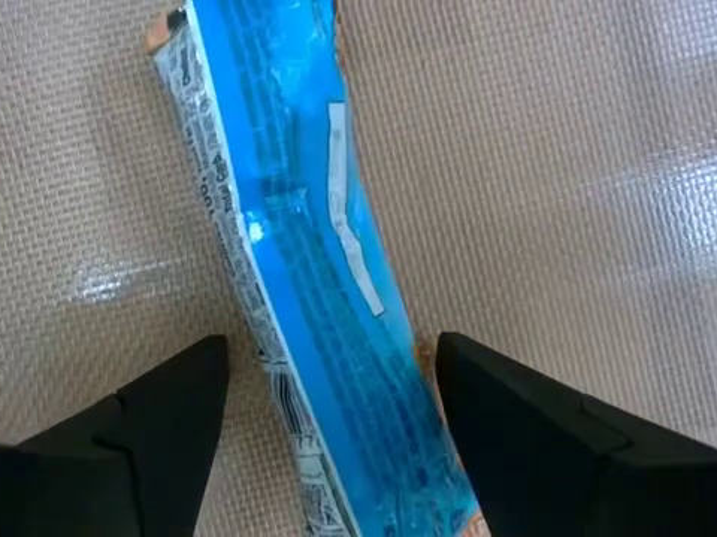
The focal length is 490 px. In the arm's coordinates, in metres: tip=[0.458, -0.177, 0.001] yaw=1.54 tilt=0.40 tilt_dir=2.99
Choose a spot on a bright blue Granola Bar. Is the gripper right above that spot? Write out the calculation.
Bright blue Granola Bar: pixel (296, 254)
Where the gripper would land: (336, 357)
Error right in the picture ≈ -0.010 m
Error up in the picture ≈ 0.023 m
Picture right, in the arm's axes = (cos(yaw), sin(yaw)) = (cos(1.54), sin(1.54)) = (0.031, 1.000)
Picture up, in the arm's axes = (-sin(yaw), cos(yaw)) = (-1.000, 0.031)
Move = error right * picture right + error up * picture up = -0.010 * (0.031, 1.000) + 0.023 * (-1.000, 0.031) = (-0.023, -0.009) m
Goal = tip + move = (0.458, -0.177) + (-0.023, -0.009) = (0.435, -0.186) m
Distance to move = sqrt((-0.023)^2 + (-0.009)^2) = 0.025 m
Lined up (within 0.02 m)? 0.025 >= 0.02, so no
